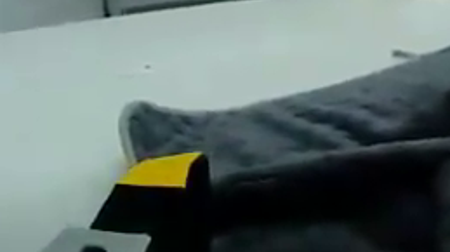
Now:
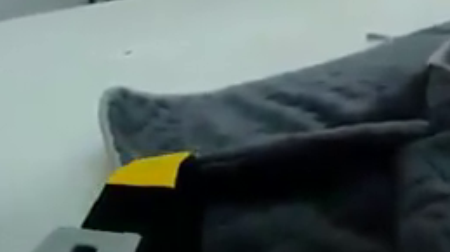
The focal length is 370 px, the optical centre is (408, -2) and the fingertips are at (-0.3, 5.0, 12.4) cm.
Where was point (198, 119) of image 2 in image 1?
[223, 137]
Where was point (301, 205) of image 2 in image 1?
[338, 227]
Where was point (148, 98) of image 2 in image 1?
[171, 113]
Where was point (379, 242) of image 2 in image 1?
out of view
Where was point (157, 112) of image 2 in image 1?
[180, 128]
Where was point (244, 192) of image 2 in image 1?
[276, 212]
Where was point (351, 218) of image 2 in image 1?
[391, 239]
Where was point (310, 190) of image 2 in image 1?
[346, 211]
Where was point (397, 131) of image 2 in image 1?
[435, 148]
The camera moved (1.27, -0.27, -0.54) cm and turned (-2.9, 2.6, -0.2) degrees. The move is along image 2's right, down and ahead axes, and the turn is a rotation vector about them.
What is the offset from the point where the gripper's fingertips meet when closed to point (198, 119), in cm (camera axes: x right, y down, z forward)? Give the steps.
Match in image 1: (223, 137)
Lens distortion: too large to triangulate
Estimated depth ≈ 22.2 cm
Right of the camera ≈ -15.0 cm
Down from the camera ≈ 8.6 cm
From the fingertips = (right, down, depth) − fingertips = (-15.0, 8.6, 22.2) − (-0.3, 5.0, 12.4) = (-14.7, 3.6, 9.8) cm
Would closing now pinch that exact spot? no
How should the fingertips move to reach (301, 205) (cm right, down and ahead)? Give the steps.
Match in image 1: (338, 227)
Lens distortion: too large to triangulate
Estimated depth ≈ 15.7 cm
Right of the camera ≈ -5.3 cm
Down from the camera ≈ 10.3 cm
From the fingertips = (right, down, depth) − fingertips = (-5.3, 10.3, 15.7) − (-0.3, 5.0, 12.4) = (-5.0, 5.3, 3.3) cm
Would closing now pinch that exact spot? no
